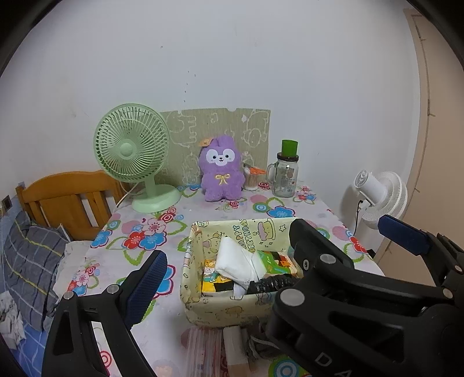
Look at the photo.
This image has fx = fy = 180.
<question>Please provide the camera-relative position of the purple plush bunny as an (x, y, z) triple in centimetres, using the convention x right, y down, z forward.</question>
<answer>[-3.3, -6.8, 53.8]</answer>
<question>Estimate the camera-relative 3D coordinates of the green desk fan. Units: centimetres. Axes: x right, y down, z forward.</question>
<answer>[-24.2, -14.9, 35.2]</answer>
